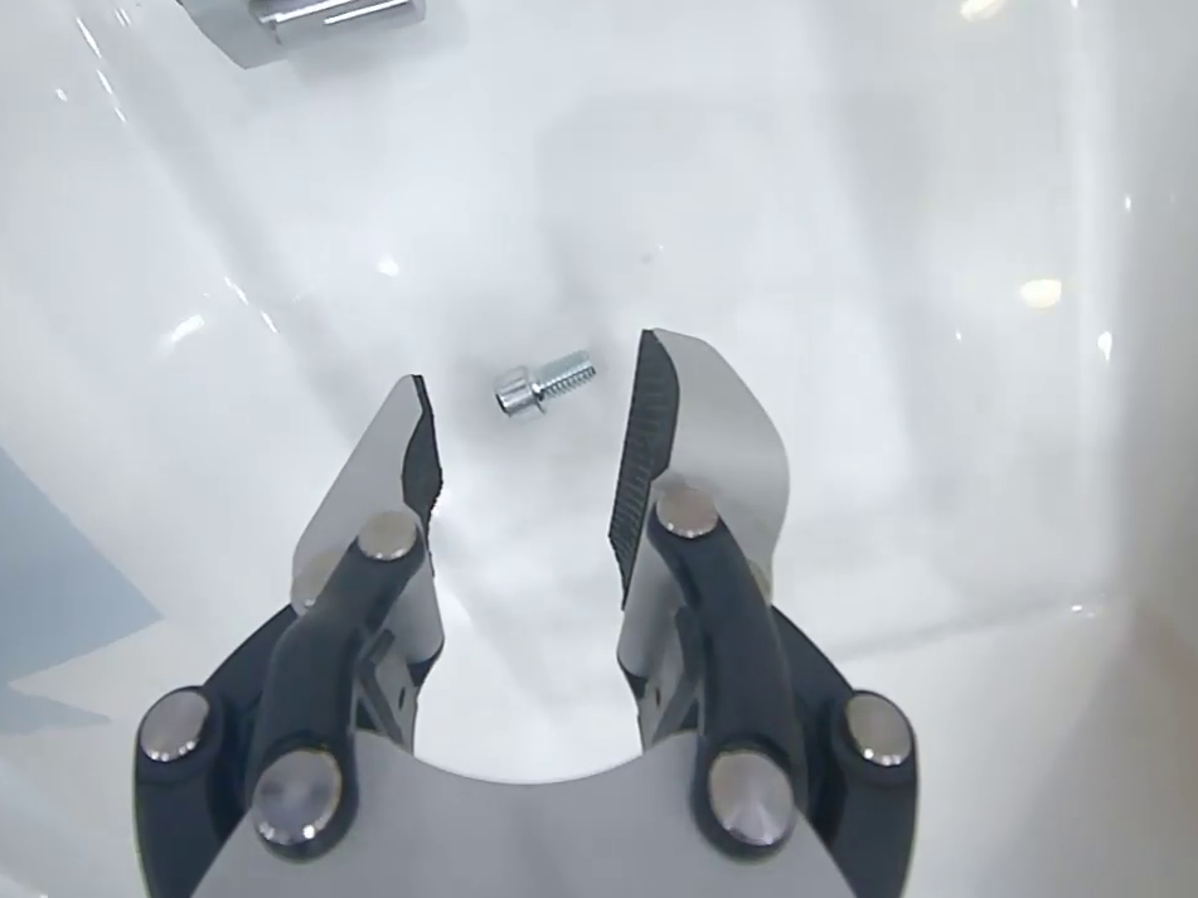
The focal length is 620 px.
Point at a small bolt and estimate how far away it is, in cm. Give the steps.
Pixel: (547, 387)
Edges: (496, 401), (595, 370)
Size in the image = sqrt((595 - 496)^2 + (401 - 370)^2) = 104 px
Physical size ≈ 2.6 cm
Depth = focal length * physical size / size in the image = 620 * 2.6 / 104 = 15.5 cm
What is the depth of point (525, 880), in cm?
5.3
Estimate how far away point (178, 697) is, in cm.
6.9
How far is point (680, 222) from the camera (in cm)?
13.2
